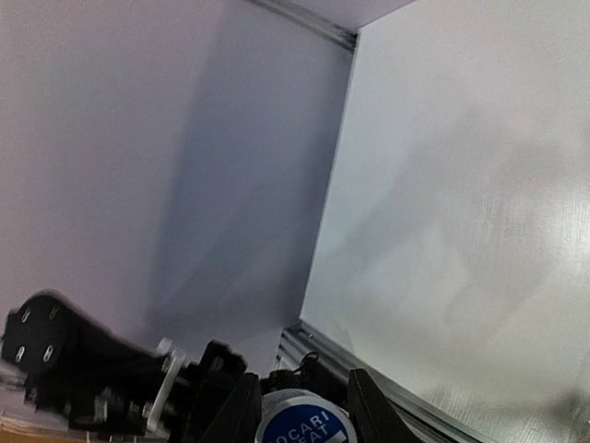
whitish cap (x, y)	[304, 426]
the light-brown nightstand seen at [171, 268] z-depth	can't see any light-brown nightstand
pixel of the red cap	not in the image
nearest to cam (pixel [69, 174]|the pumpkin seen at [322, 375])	can't see any pumpkin
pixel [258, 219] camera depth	656 mm
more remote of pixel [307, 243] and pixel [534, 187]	pixel [307, 243]
